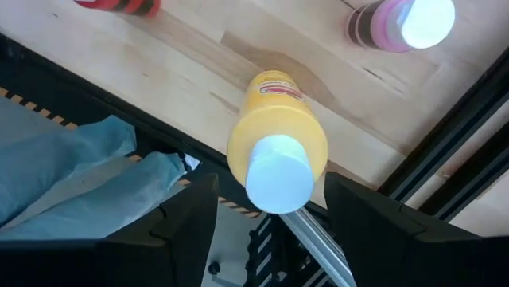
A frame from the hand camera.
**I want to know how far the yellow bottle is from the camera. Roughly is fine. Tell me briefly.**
It's about 10 cm away.

